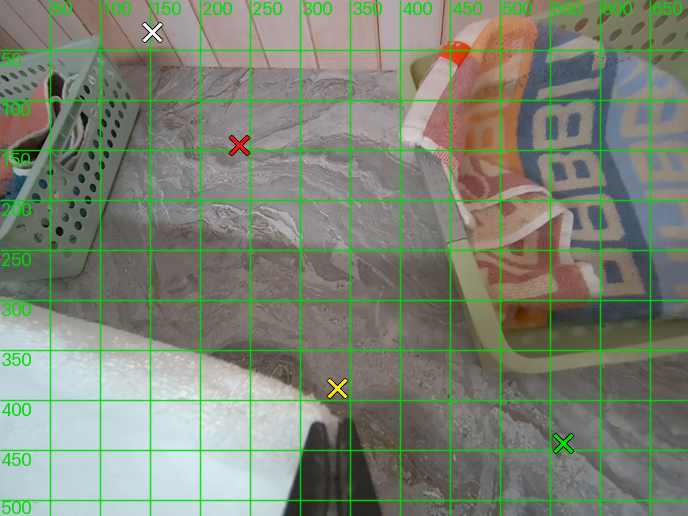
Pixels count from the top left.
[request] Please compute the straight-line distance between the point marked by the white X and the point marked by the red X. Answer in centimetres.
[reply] 22.4 cm
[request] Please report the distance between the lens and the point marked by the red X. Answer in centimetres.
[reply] 35.2 cm
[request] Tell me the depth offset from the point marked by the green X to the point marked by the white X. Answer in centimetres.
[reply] 21.7 cm
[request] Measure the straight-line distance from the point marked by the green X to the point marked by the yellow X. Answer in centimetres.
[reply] 14.0 cm
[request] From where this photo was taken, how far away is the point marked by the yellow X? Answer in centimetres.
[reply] 23.3 cm
